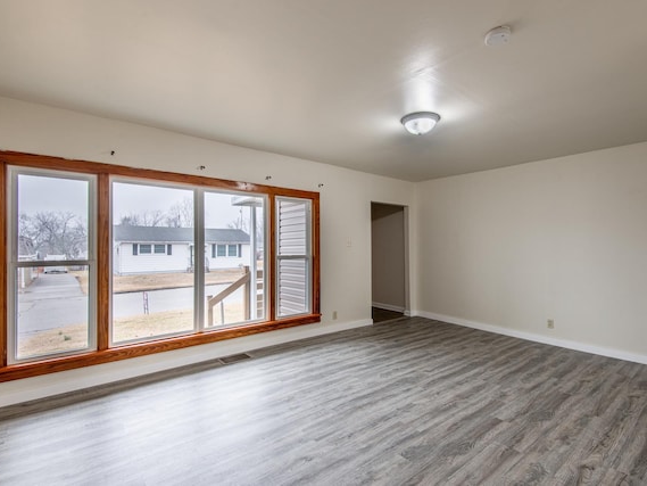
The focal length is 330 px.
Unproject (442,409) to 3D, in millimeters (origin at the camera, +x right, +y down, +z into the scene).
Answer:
(1011, 1397, 2702)

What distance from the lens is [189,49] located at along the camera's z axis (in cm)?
218

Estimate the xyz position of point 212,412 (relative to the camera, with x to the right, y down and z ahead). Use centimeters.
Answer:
(-91, 139, 273)

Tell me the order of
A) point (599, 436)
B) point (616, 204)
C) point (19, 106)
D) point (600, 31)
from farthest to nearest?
point (616, 204)
point (19, 106)
point (599, 436)
point (600, 31)

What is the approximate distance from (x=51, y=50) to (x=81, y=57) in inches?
6.0

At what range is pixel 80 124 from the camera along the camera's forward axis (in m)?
3.27

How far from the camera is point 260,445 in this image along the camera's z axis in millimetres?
2270

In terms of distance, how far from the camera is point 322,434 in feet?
7.82

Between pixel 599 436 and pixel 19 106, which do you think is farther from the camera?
pixel 19 106

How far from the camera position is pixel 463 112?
3.03m

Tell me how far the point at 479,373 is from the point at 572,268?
2192 mm

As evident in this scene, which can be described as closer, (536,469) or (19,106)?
(536,469)

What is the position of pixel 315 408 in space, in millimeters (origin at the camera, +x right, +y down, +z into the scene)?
(-60, 1394, 2766)

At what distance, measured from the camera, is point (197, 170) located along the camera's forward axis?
13.0 ft

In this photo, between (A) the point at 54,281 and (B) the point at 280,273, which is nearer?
(A) the point at 54,281

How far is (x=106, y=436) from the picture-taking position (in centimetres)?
243

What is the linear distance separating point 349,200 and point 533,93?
10.3 feet

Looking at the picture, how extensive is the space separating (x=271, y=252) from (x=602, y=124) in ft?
13.2

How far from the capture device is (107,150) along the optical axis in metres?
3.40

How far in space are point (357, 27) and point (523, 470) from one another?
284cm

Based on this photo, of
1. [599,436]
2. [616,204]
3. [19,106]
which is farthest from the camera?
[616,204]

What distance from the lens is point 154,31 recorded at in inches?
79.1

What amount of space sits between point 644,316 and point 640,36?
338 cm
